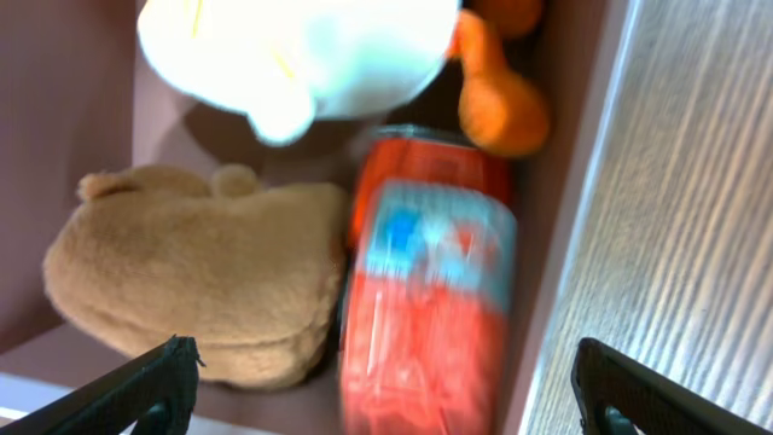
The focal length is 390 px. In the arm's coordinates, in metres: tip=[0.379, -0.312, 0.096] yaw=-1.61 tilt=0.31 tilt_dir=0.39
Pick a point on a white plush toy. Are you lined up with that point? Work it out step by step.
White plush toy: pixel (296, 48)
Where the gripper would land: (395, 312)
Gap right in the picture ≈ -0.035 m
Gap up in the picture ≈ 0.082 m
Picture right, in the arm's axes = (cos(yaw), sin(yaw)) = (cos(-1.61), sin(-1.61)) = (-0.039, -0.999)
Picture up, in the arm's axes = (-sin(yaw), cos(yaw)) = (0.999, -0.039)
Move = gap right * picture right + gap up * picture up = -0.035 * (-0.039, -0.999) + 0.082 * (0.999, -0.039) = (0.083, 0.032) m
Goal = tip + move = (0.379, -0.312) + (0.083, 0.032) = (0.462, -0.280) m
Length of the move = sqrt(0.083^2 + 0.032^2) = 0.089 m
Lined up (within 0.02 m)? 0.089 >= 0.02, so no
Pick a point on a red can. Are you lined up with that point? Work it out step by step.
Red can: pixel (430, 284)
Where the gripper would land: (395, 312)
Gap right in the picture ≈ 0.011 m
Gap up in the picture ≈ 0.009 m
Picture right, in the arm's axes = (cos(yaw), sin(yaw)) = (cos(-1.61), sin(-1.61)) = (-0.039, -0.999)
Picture up, in the arm's axes = (-sin(yaw), cos(yaw)) = (0.999, -0.039)
Move = gap right * picture right + gap up * picture up = 0.011 * (-0.039, -0.999) + 0.009 * (0.999, -0.039) = (0.009, -0.011) m
Goal = tip + move = (0.379, -0.312) + (0.009, -0.011) = (0.388, -0.323) m
Length of the move = sqrt(0.009^2 + (-0.011)^2) = 0.014 m
Lined up (within 0.02 m)? 0.014 < 0.02, so yes
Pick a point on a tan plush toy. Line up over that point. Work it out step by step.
Tan plush toy: pixel (198, 272)
Where the gripper would land: (395, 312)
Gap right in the picture ≈ -0.064 m
Gap up in the picture ≈ 0.010 m
Picture right, in the arm's axes = (cos(yaw), sin(yaw)) = (cos(-1.61), sin(-1.61)) = (-0.039, -0.999)
Picture up, in the arm's axes = (-sin(yaw), cos(yaw)) = (0.999, -0.039)
Move = gap right * picture right + gap up * picture up = -0.064 * (-0.039, -0.999) + 0.010 * (0.999, -0.039) = (0.012, 0.064) m
Goal = tip + move = (0.379, -0.312) + (0.012, 0.064) = (0.391, -0.248) m
Length of the move = sqrt(0.012^2 + 0.064^2) = 0.065 m
Lined up already (within 0.02 m)? 0.065 >= 0.02, so no
